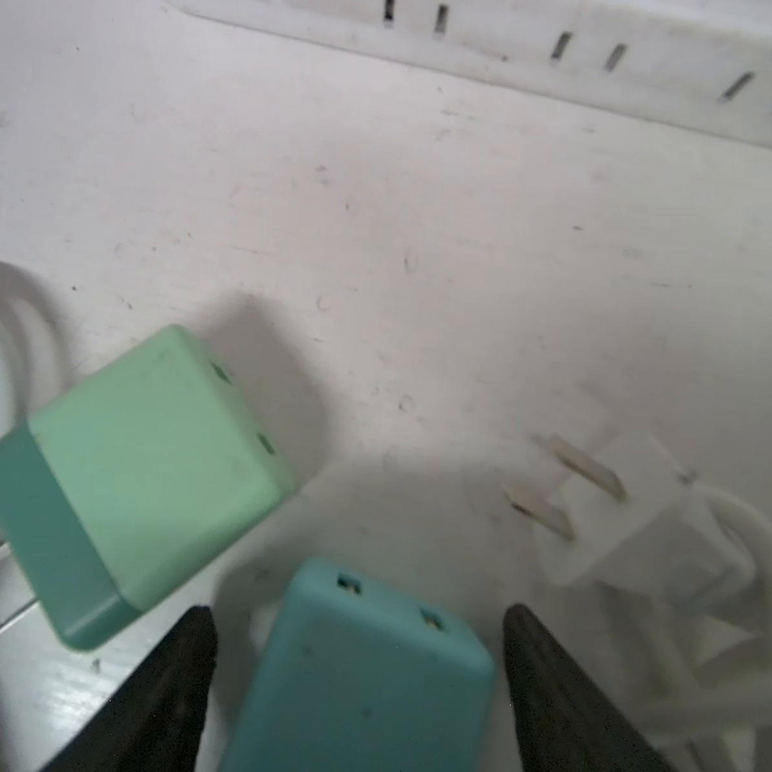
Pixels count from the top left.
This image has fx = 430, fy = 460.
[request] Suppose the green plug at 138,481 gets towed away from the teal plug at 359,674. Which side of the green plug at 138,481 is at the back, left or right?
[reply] Right
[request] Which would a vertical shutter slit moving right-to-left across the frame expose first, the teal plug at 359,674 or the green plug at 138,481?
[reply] The teal plug
